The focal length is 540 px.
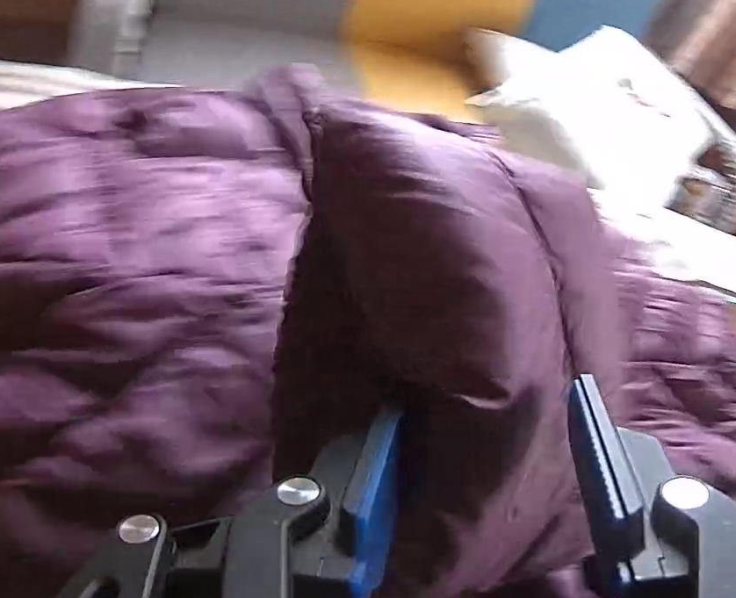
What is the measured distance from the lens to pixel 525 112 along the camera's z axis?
0.70 m

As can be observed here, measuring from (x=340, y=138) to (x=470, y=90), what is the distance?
2.955 feet

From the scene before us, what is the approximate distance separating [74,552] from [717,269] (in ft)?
1.79

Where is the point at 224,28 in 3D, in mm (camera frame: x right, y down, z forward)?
(-258, -434, 797)

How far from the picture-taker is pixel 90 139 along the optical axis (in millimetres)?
218

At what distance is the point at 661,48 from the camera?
1.34 m

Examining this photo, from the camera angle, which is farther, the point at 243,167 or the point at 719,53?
the point at 719,53

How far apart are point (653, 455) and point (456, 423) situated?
35 millimetres

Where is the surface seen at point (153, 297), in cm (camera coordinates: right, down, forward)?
(-8.0, 0.0, 18.8)

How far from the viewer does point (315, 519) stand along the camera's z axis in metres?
0.07

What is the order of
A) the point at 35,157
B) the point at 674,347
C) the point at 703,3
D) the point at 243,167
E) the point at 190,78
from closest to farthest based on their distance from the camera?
the point at 35,157, the point at 243,167, the point at 674,347, the point at 190,78, the point at 703,3

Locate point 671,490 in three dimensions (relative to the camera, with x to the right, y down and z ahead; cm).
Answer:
(4.2, 2.9, 6.6)

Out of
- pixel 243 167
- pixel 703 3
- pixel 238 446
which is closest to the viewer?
pixel 238 446

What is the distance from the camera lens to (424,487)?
0.10 metres

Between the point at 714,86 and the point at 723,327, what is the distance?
148.5 centimetres

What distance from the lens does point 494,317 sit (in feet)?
0.31

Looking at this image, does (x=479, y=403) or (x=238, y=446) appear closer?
(x=479, y=403)

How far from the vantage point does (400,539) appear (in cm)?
10.4

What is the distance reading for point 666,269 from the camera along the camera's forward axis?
1.328 feet

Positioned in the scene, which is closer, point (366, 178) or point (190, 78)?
point (366, 178)

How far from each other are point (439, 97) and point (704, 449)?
74.2 centimetres

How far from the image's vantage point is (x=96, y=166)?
0.688 ft

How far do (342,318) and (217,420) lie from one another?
0.08 m
